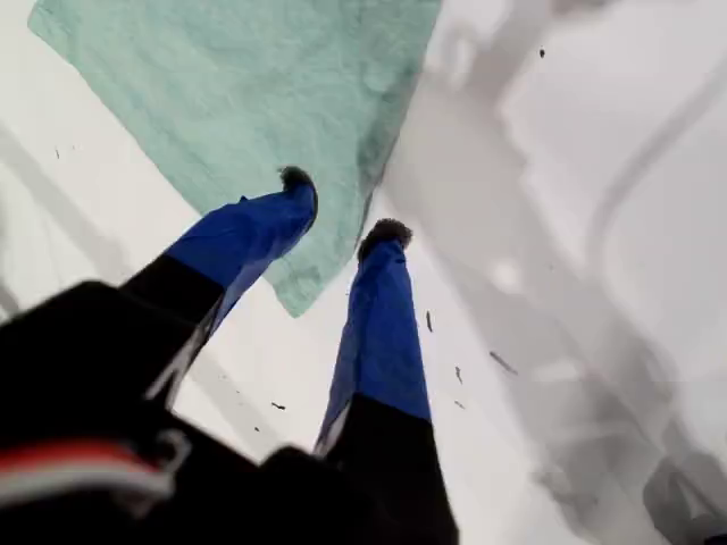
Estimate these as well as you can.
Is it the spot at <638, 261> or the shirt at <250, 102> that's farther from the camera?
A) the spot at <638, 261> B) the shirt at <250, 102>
B
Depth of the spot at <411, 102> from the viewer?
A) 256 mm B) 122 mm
A
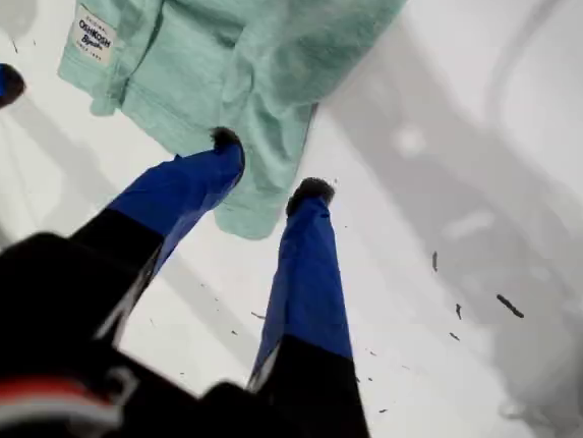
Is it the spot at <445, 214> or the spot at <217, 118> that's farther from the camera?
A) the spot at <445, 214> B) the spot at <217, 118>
B
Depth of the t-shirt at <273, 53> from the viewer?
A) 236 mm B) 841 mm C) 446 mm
A
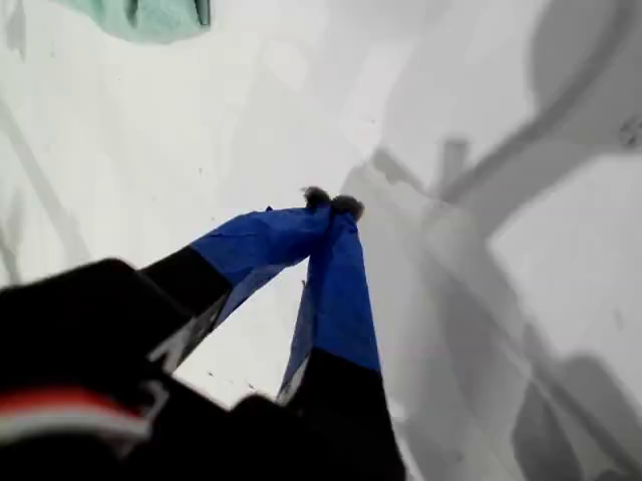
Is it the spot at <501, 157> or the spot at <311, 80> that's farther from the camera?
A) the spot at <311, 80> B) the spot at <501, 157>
A
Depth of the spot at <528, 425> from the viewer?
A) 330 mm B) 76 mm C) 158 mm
C
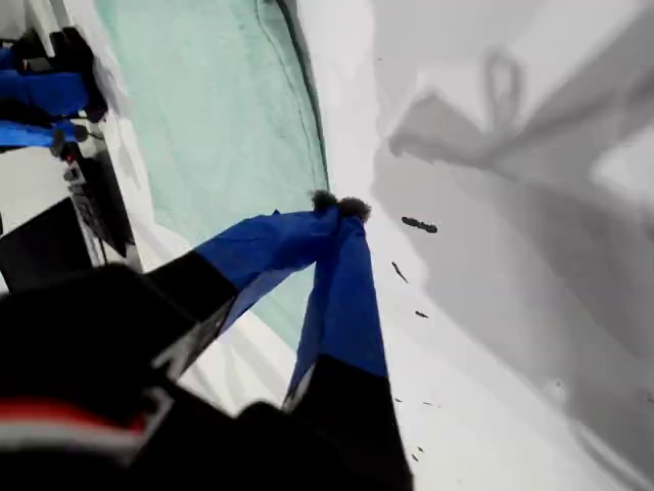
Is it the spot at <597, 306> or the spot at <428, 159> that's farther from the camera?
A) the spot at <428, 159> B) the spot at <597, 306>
A
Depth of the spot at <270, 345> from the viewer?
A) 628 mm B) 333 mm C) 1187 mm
B
